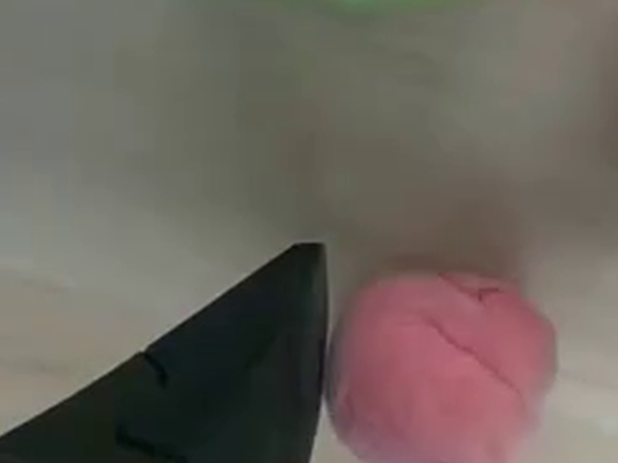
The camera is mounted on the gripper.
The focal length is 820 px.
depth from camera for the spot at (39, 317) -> The spot at (39, 317) sits about 12.6 centimetres away.
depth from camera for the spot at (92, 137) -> The spot at (92, 137) sits about 11.1 centimetres away.
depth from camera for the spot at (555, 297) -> The spot at (555, 297) sits about 11.8 centimetres away.
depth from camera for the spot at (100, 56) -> The spot at (100, 56) sits about 10.6 centimetres away.
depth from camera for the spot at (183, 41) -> The spot at (183, 41) sits about 10.4 centimetres away.
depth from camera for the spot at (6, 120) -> The spot at (6, 120) sits about 11.1 centimetres away.
